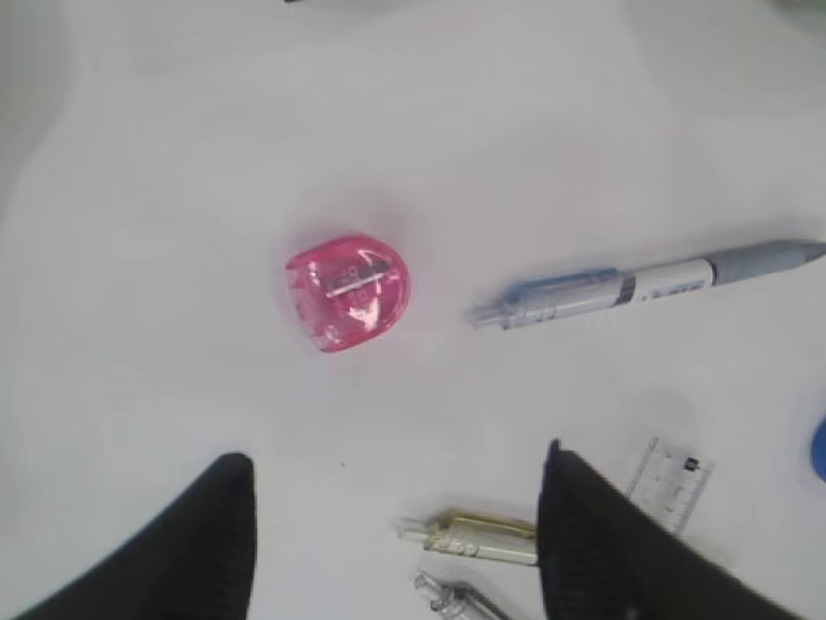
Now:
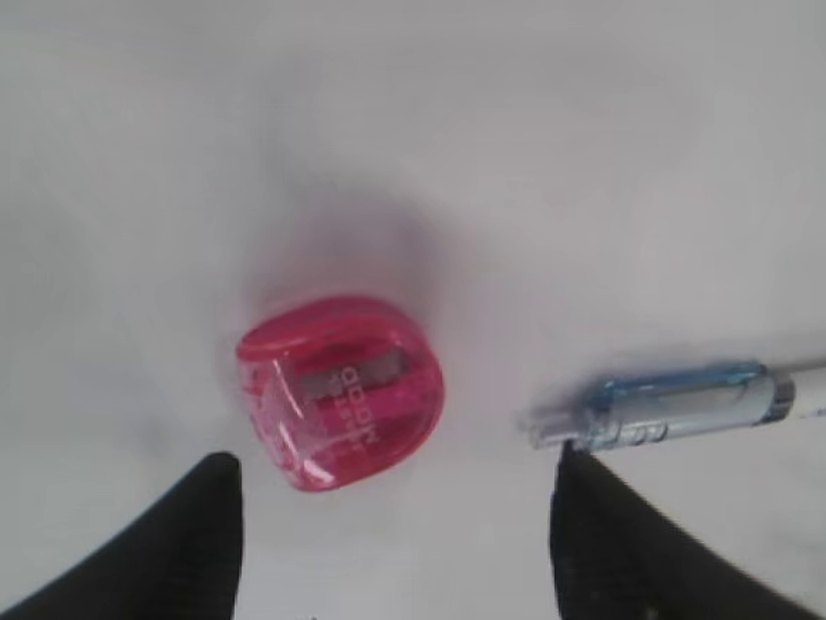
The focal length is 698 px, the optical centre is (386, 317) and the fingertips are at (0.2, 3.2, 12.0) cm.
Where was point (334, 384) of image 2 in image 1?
[343, 276]
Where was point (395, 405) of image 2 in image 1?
[380, 291]
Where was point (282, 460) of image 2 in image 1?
[311, 331]
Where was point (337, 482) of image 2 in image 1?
[346, 344]
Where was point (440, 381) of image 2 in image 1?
[407, 277]
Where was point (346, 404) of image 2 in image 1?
[350, 290]
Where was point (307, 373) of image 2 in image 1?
[326, 273]
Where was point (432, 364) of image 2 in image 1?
[402, 267]
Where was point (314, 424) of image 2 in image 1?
[331, 305]
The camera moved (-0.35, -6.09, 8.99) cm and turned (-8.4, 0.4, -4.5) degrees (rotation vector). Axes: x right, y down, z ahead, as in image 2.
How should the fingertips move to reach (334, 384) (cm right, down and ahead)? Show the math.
Same point in image 1: (343, 276)
Lens distortion: small
Corrected for the turn = (343, 276) rotated by (8.4, -0.4, 4.5) degrees = (345, 168)
Shift in y = 168 - 384 = -216 px
Pixels from centre = 168 - 317 = -149 px
Depth = (focal length × move down - pixels from centre × move ahead) / shift = (698 × (-6.09) - (-149) × 8.99) / (-216) = (-4250.82 - (-1339.51)) / (-216) = -2911.31 / (-216) = 13.5 cm
Right of the camera = (x - centre x) × depth / focal length = (334 - 386) × 13.5 / 698 = -1.0 cm
Down from the camera = (y - centre y) × depth / focal length = (384 - 317) × 13.5 / 698 = 1.3 cm
Offset = (right, down, depth) - fingertips = (-1.0, 1.3, 13.5) - (0.2, 3.2, 12.0) = (-1.2, -1.9, 1.5) cm
Between the fingers? no
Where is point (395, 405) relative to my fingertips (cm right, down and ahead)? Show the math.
Same point in image 1: (380, 291)
Lens distortion: small
Corrected for the turn = (380, 291) rotated by (8.4, -0.4, 4.5) degrees = (381, 187)
Shift in y = 187 - 405 = -218 px
Pixels from centre = 187 - 317 = -130 px
Depth = (focal length × move down - pixels from centre × move ahead) / shift = (698 × (-6.09) - (-130) × 8.99) / (-218) = (-4250.82 - (-1168.7)) / (-218) = -3082.12 / (-218) = 14.1 cm
Right of the camera = (x - centre x) × depth / focal length = (395 - 386) × 14.1 / 698 = 0.2 cm
Down from the camera = (y - centre y) × depth / focal length = (405 - 317) × 14.1 / 698 = 1.8 cm
Offset = (right, down, depth) - fingertips = (0.2, 1.8, 14.1) - (0.2, 3.2, 12.0) = (0.0, -1.4, 2.1) cm
Between the fingers? no
